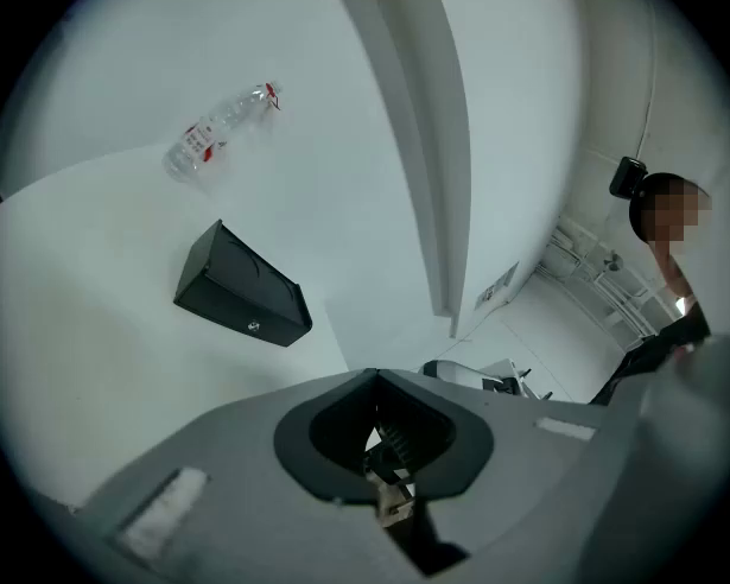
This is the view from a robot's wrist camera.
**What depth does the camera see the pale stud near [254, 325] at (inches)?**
around 11.1 in

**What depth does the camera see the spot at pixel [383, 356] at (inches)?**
around 67.0 in

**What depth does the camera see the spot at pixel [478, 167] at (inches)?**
around 17.4 in

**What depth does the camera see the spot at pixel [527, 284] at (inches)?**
around 75.1 in

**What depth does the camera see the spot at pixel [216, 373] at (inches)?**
around 7.6 in

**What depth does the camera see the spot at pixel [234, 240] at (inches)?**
around 10.9 in

